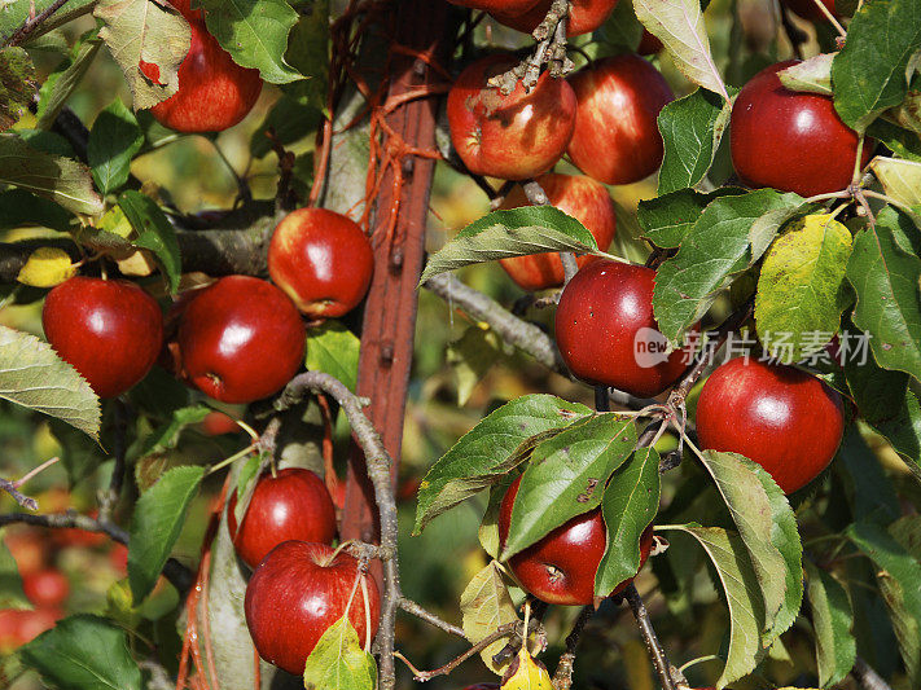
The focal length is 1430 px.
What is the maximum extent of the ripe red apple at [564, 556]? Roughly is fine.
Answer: Roughly 7 cm
